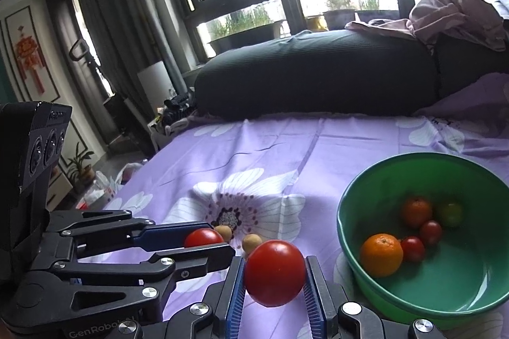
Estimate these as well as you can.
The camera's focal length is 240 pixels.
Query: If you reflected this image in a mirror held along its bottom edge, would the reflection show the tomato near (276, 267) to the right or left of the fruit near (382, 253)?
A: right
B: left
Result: B
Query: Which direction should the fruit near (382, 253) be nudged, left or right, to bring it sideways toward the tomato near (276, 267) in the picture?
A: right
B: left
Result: B
